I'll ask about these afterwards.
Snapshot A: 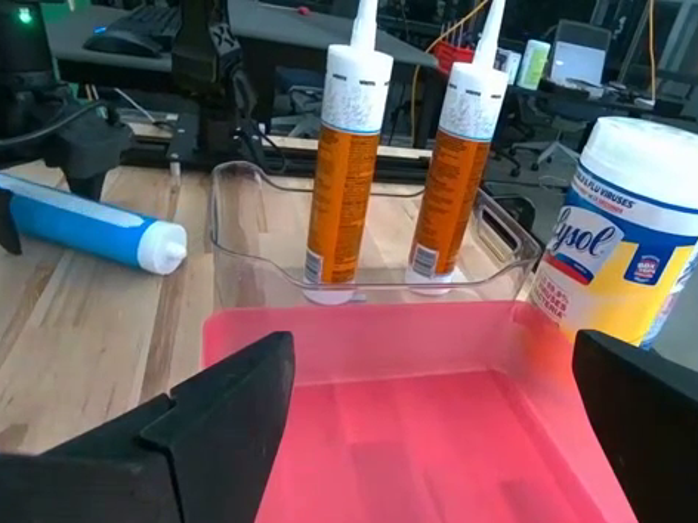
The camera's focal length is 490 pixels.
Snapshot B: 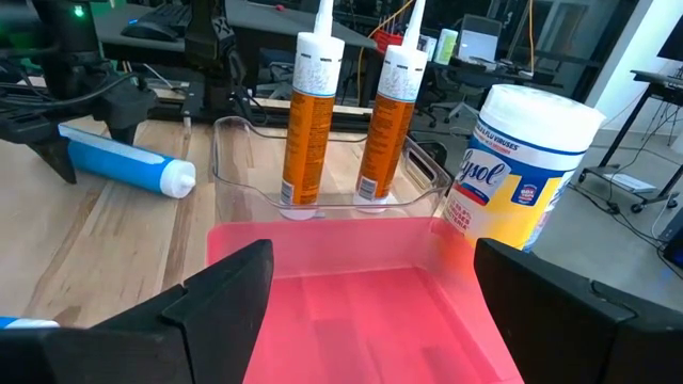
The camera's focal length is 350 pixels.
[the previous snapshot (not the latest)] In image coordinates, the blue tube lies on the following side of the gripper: left.
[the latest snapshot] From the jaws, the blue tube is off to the left as seen in the photo.
